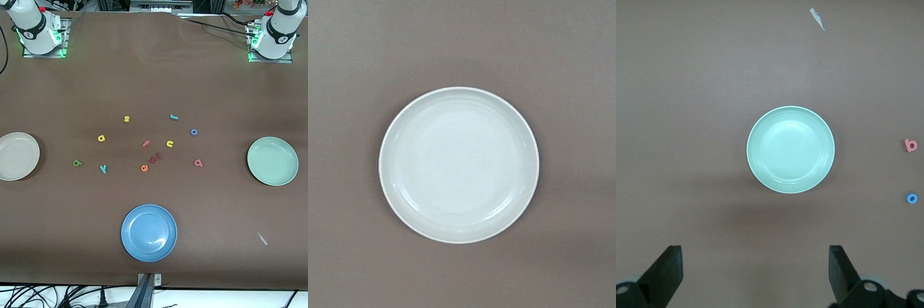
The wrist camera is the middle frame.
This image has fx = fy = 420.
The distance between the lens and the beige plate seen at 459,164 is 54 cm.
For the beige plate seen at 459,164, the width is 20 cm.
